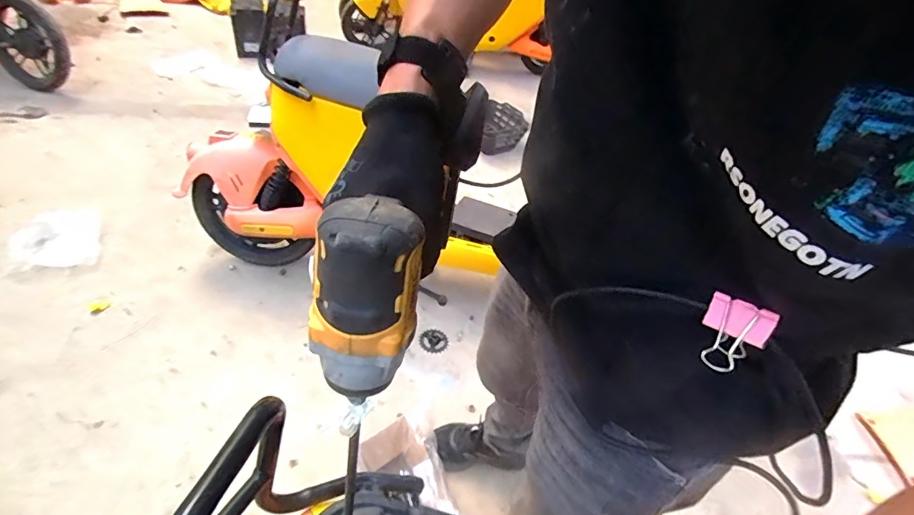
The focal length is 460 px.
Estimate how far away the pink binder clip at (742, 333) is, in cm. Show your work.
Edges: (748, 301), (719, 372)
Real span ≈ 4.2 cm
Span in the image = √((748 − 719)² + (372 − 301)²) = 77 px
Depth = focal length × real span ÷ span in the image = 460 × 4.2 ÷ 77 = 25.1 cm
